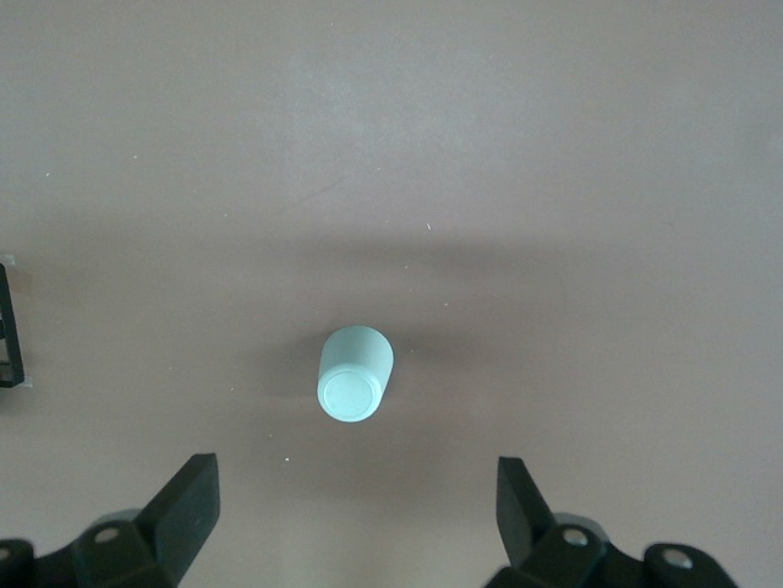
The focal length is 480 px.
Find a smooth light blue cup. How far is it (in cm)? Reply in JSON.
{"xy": [357, 355], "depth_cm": 42.7}
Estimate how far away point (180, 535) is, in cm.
12.2
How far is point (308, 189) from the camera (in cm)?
45.3
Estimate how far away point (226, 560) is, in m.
0.561
